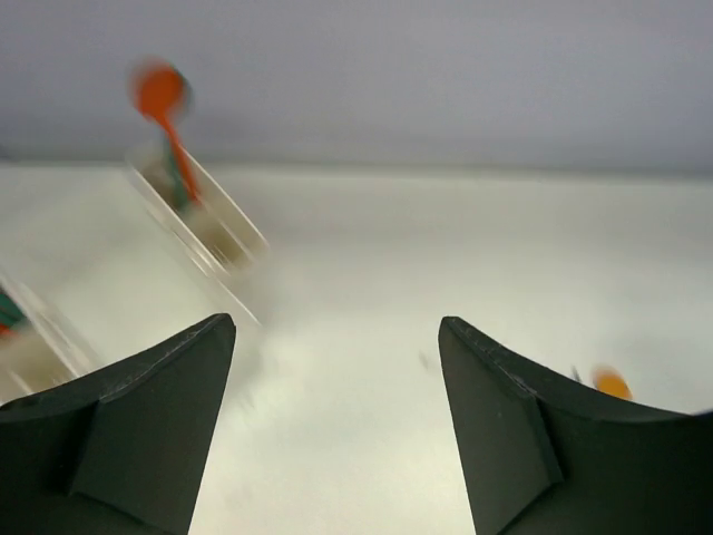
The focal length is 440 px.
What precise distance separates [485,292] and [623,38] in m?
0.320

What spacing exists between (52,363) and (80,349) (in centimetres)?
11.7

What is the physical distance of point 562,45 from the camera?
47.6 centimetres

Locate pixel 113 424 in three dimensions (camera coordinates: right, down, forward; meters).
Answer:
(-0.042, 0.026, 0.076)

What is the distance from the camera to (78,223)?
0.458 meters

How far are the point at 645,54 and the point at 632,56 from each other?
0.015 meters

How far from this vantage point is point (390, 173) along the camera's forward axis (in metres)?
0.567

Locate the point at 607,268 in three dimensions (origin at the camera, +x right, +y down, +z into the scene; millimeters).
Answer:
(338, -8, 572)

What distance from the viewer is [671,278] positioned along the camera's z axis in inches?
23.05

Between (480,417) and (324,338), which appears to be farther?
(324,338)

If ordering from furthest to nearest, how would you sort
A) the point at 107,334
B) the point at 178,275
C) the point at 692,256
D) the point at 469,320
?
the point at 692,256 → the point at 469,320 → the point at 178,275 → the point at 107,334

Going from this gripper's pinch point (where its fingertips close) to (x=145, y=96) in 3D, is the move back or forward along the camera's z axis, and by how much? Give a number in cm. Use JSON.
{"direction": "forward", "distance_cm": 17.1}

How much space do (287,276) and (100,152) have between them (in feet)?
0.882

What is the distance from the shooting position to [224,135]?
541 mm

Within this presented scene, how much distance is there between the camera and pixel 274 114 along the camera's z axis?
1.718ft

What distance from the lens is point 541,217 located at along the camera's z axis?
1.919 ft

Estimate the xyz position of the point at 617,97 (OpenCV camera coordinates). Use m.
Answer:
(0.347, -0.231, 0.563)

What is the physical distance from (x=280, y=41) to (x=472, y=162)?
0.302 meters

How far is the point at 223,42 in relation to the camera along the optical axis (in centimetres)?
42.8

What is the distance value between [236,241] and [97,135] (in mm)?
296

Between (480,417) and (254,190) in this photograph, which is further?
(254,190)

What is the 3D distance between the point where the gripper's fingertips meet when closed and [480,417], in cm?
6.1

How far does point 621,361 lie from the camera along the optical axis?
0.519 m

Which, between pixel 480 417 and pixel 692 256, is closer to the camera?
pixel 480 417

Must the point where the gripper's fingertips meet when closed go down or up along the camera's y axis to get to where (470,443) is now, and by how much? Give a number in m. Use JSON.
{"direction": "down", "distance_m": 0.027}

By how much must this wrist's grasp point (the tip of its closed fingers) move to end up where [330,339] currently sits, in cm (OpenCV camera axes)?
(-1.8, 5.2, 31.4)

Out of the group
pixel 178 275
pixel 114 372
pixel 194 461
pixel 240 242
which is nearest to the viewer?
pixel 114 372
